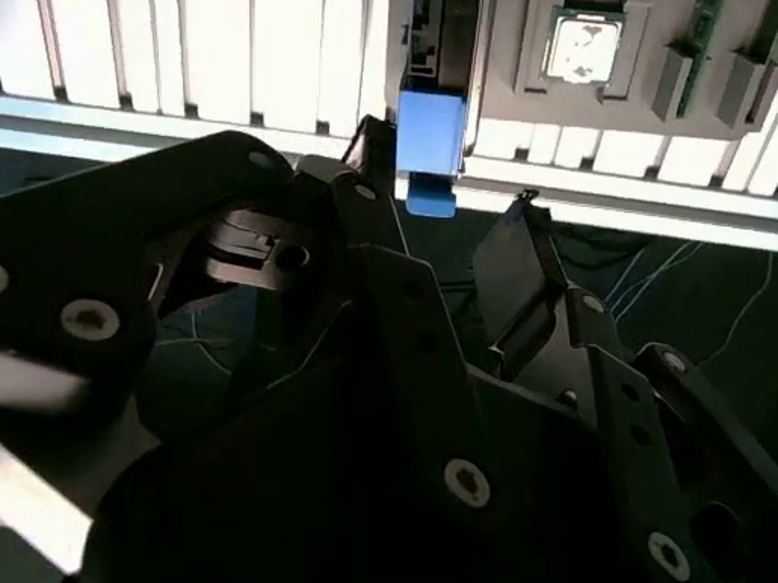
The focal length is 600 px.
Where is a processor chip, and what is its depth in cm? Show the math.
Location: (583, 46)
Edges: (574, 82), (590, 16)
Size in pixels = sqrt((590 - 574)^2 + (82 - 16)^2) = 68 px
Actual size ≈ 3.3 cm
Distance = focal length * actual size / size in pixels = 600 * 3.3 / 68 = 29.1 cm
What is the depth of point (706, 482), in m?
0.098
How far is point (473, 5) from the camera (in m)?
0.169
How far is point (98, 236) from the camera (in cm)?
7.6
